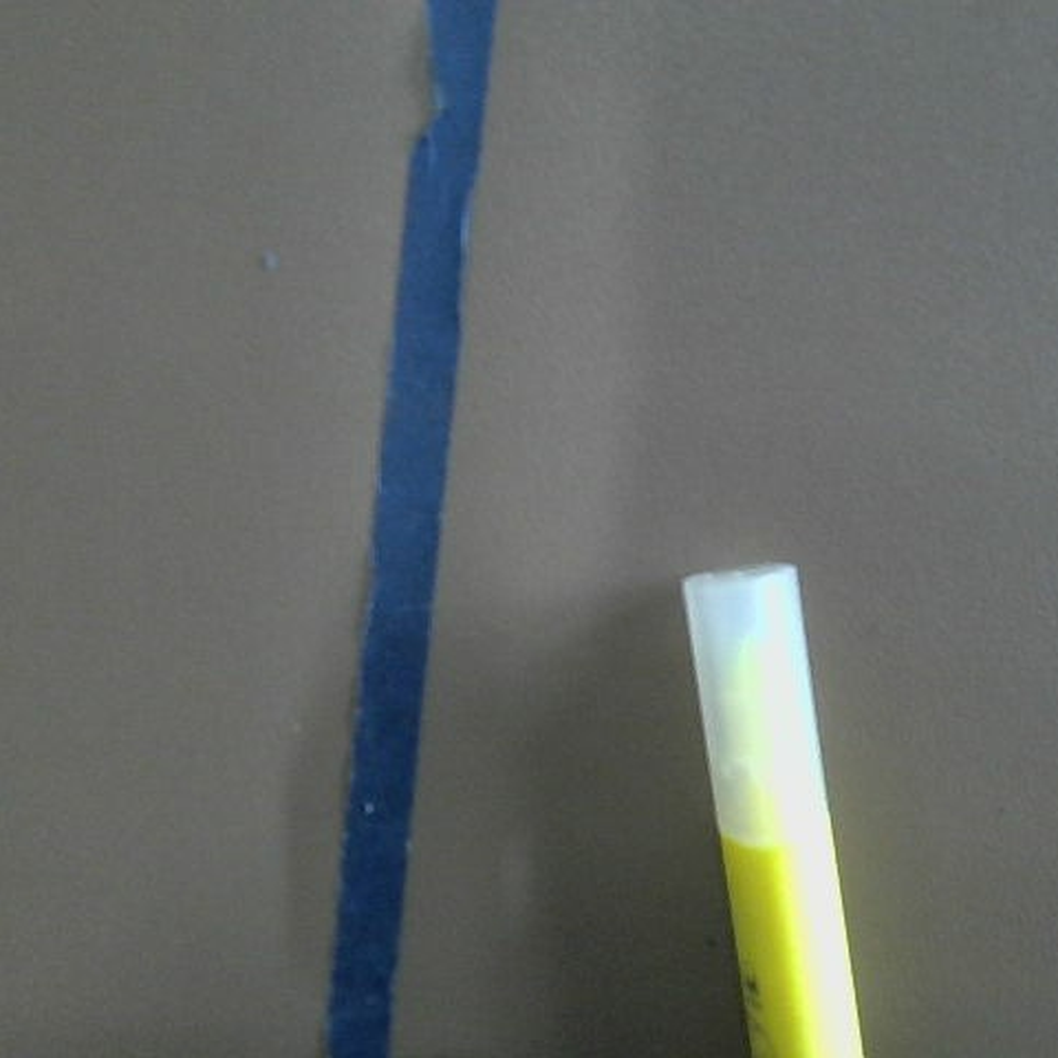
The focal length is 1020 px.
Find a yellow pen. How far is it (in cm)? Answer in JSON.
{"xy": [776, 882], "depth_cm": 13.4}
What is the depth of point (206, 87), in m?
0.146
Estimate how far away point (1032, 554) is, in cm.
14.4
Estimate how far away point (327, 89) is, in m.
0.145
